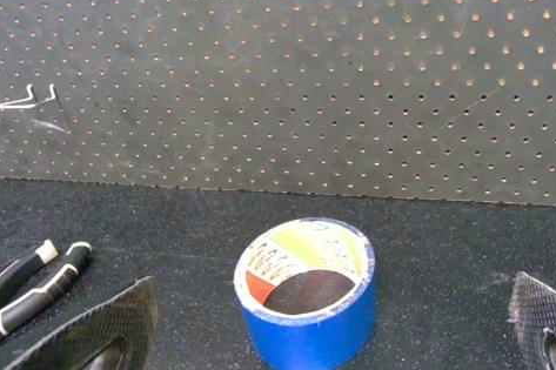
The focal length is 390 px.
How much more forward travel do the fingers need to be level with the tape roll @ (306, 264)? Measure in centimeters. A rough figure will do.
about 15 cm

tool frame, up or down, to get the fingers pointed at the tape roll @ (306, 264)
down

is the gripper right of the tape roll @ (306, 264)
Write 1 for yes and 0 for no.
1

